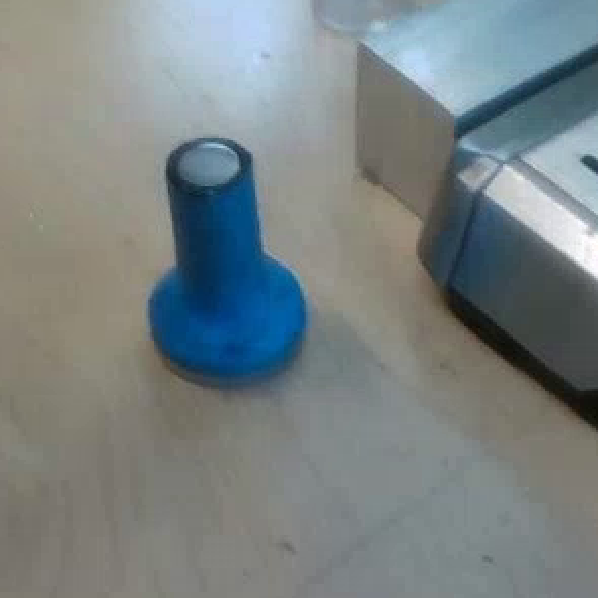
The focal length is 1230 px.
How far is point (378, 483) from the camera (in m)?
0.361
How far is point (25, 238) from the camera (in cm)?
43.0
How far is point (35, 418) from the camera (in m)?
0.381
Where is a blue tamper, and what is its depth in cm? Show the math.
Position in the image: (226, 311)
Edges: (169, 158), (251, 380)
Apparent span = sqrt((251 - 169)^2 + (380 - 158)^2) = 237 px
Actual span ≈ 7.3 cm
Depth = focal length * actual span / apparent span = 1230 * 7.3 / 237 = 37.9 cm
